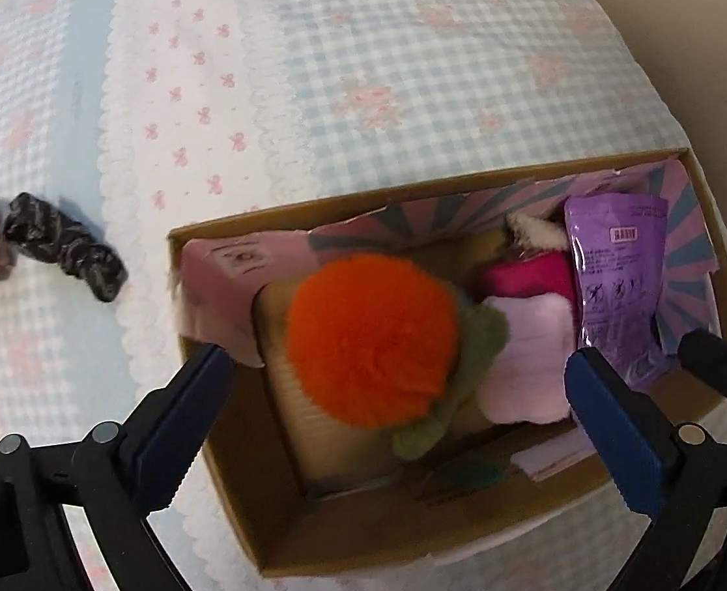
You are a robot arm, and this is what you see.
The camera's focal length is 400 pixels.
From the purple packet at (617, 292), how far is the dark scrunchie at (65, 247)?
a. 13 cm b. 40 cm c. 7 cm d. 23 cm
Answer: b
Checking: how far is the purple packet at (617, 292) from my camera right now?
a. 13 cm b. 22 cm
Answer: b
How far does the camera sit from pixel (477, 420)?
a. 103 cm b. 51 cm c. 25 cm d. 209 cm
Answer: c
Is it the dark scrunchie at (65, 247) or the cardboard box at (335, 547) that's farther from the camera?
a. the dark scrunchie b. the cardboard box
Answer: a
